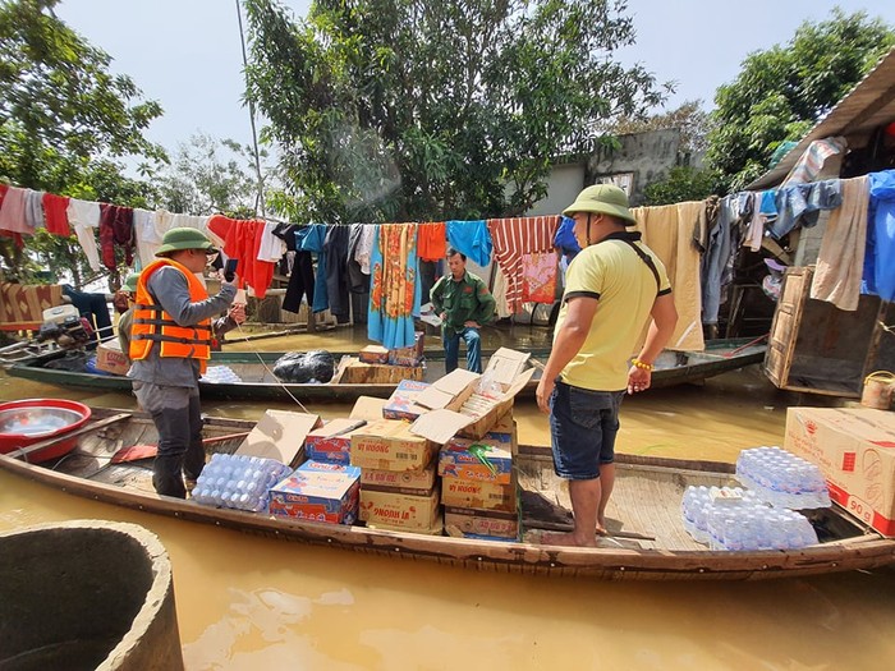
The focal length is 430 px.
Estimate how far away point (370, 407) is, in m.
3.85
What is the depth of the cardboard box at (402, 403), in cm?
302.3
